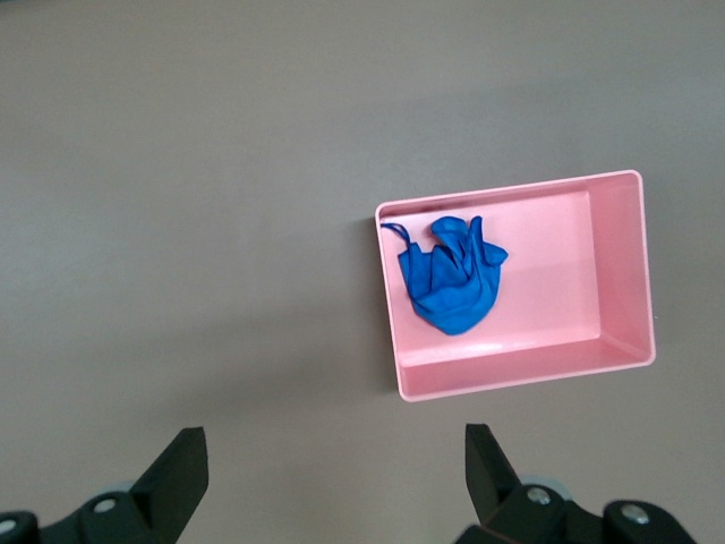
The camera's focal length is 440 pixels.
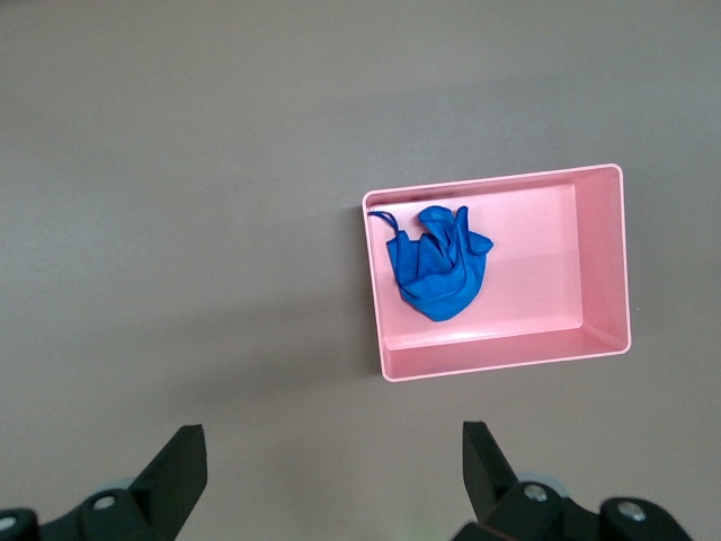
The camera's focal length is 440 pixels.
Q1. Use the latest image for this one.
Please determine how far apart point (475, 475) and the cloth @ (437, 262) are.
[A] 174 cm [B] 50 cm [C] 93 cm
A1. B

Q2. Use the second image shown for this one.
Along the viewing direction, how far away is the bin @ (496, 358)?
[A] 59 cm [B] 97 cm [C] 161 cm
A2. A

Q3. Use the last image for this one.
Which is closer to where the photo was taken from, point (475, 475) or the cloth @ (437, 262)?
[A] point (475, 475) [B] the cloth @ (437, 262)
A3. A

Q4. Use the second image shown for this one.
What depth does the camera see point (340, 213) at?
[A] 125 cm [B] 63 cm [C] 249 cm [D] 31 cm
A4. B

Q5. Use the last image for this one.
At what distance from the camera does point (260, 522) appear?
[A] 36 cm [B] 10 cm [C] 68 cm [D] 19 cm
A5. C

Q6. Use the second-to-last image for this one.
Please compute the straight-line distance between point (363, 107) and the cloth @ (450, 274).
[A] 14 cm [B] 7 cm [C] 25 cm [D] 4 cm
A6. C

